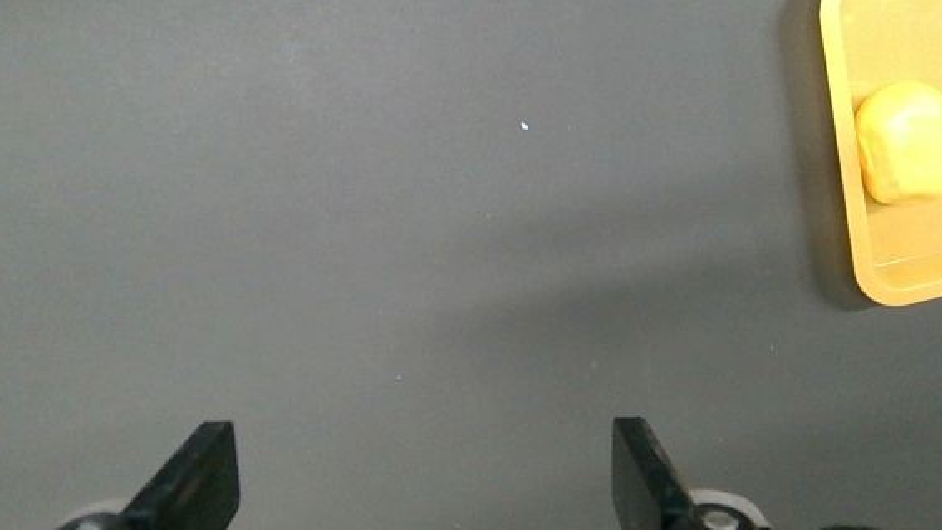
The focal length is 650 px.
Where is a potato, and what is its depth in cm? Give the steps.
Position in the image: (909, 142)
Endpoints: (897, 82), (916, 198)
Size in the image = sqrt((916 - 897)**2 + (198 - 82)**2) = 118 px
Real size ~ 8.4 cm
Distance = focal length * real size / size in the image = 650 * 8.4 / 118 = 46.3 cm
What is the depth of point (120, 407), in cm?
52.7
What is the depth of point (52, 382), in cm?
52.2
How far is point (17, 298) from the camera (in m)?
0.51
